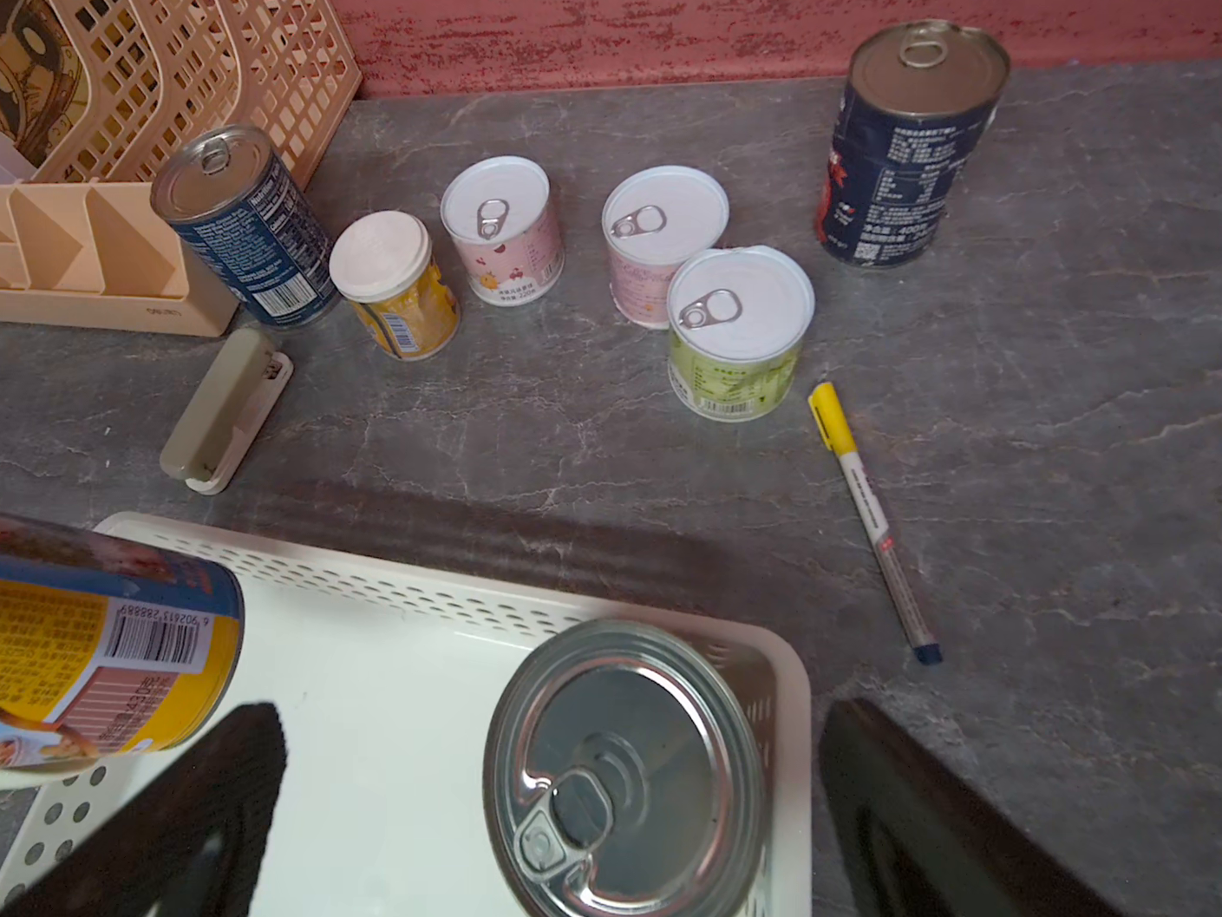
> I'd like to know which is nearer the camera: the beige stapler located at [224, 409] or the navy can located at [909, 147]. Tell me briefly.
Should be the navy can.
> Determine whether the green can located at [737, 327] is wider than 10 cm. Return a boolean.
False
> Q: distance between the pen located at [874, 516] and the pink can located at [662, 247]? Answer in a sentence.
I'd say 17.8 cm.
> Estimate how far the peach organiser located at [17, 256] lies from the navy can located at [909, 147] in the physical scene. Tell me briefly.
Approximately 66.2 cm.
